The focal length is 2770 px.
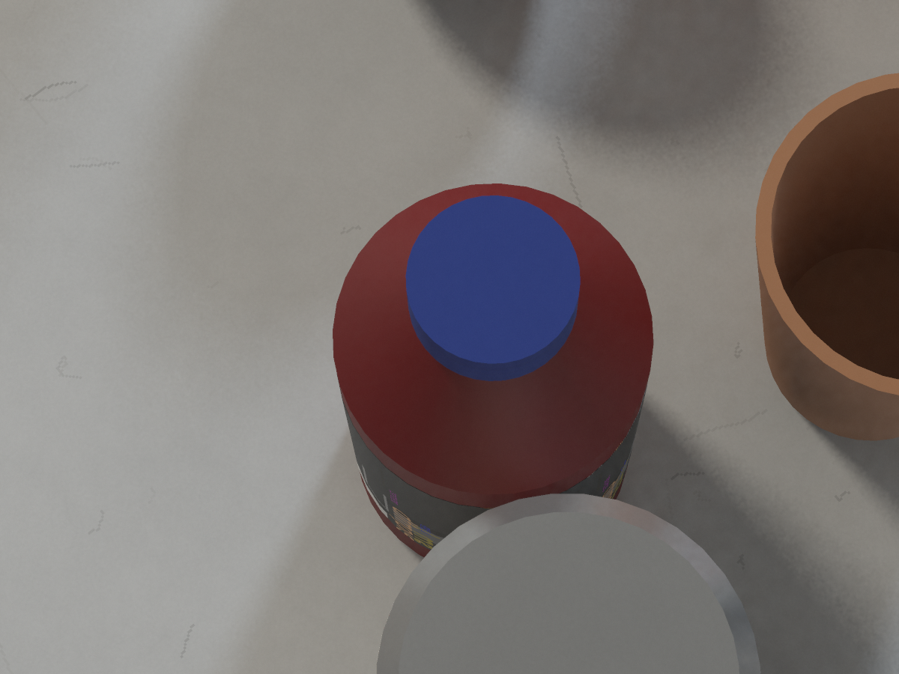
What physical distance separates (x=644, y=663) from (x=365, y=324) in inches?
3.26

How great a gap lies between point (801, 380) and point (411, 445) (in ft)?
0.322

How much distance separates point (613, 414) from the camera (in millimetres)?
507

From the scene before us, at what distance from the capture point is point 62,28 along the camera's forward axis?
0.630 meters

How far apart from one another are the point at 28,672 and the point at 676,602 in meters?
0.179

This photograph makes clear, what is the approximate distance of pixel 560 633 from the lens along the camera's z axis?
0.472 metres

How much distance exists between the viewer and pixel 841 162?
0.561 metres

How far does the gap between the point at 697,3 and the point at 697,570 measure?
194 millimetres

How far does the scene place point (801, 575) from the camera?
23.50 inches

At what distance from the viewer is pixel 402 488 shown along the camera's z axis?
1.743 feet

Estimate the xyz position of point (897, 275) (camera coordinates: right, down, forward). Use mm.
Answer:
(98, -14, 609)

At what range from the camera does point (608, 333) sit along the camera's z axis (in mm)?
501

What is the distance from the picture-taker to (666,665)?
470 mm

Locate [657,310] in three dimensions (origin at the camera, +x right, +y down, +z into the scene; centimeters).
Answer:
(4.6, -0.6, 61.2)

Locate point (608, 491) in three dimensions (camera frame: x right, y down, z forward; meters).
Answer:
(0.033, 0.032, 0.566)

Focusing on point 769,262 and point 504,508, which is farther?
point 769,262

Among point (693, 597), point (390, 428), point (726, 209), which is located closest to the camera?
point (693, 597)

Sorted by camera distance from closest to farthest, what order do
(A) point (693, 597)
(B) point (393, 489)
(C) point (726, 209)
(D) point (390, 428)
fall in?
(A) point (693, 597), (D) point (390, 428), (B) point (393, 489), (C) point (726, 209)

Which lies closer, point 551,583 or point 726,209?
point 551,583

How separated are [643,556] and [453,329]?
0.166 feet

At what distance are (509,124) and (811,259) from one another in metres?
0.075

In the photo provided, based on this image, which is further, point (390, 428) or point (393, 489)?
point (393, 489)

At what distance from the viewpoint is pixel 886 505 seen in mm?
600
